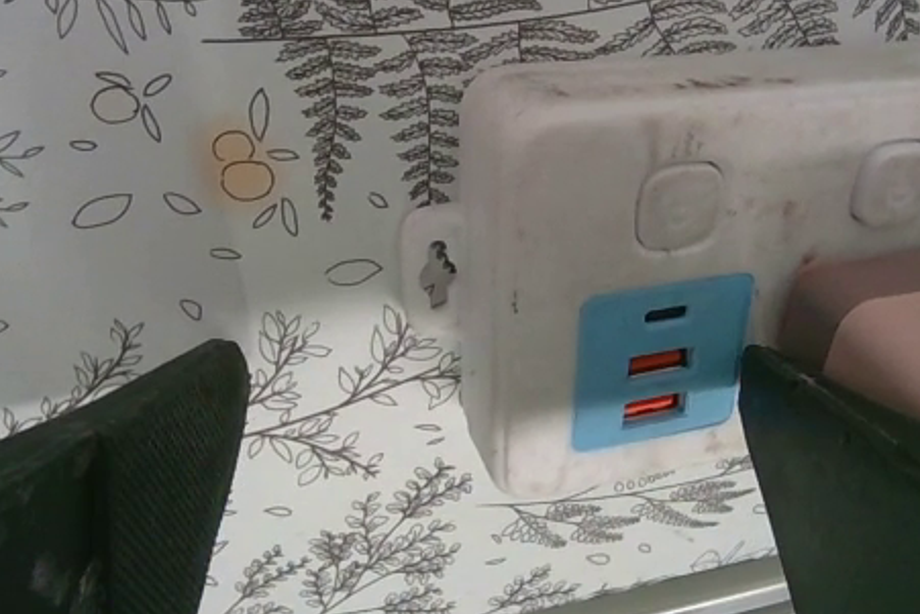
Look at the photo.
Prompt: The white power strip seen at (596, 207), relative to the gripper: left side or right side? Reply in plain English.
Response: To line up with the white power strip seen at (596, 207), the gripper must shift right.

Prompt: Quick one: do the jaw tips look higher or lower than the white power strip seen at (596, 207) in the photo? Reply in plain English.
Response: In the photo, the jaw tips appear lower than the white power strip seen at (596, 207).

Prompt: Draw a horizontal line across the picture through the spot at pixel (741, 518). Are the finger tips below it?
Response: No.

